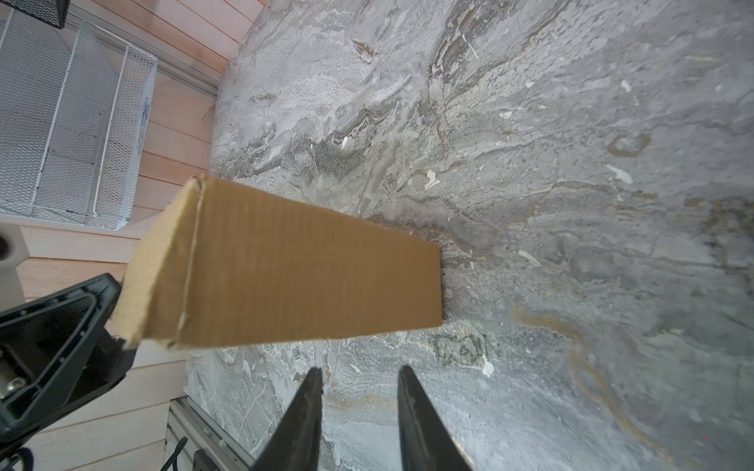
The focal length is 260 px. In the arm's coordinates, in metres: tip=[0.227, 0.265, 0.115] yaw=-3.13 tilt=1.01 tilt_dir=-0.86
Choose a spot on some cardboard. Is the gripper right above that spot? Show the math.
Cardboard: pixel (252, 267)
Spot straight below the gripper: (473, 344)
Error right in the picture ≈ -0.020 m
Error up in the picture ≈ 0.037 m
Picture right, in the arm's axes = (cos(yaw), sin(yaw)) = (cos(-3.13), sin(-3.13)) = (-1.000, -0.012)
Picture up, in the arm's axes = (-sin(yaw), cos(yaw)) = (0.012, -1.000)
Move = error right * picture right + error up * picture up = -0.020 * (-1.000, -0.012) + 0.037 * (0.012, -1.000) = (0.020, -0.037) m
Target = tip + move = (0.227, 0.265) + (0.020, -0.037) = (0.247, 0.228) m
Length of the move = sqrt(0.020^2 + (-0.037)^2) = 0.042 m
Lined up (within 0.02 m)? 0.042 >= 0.02, so no
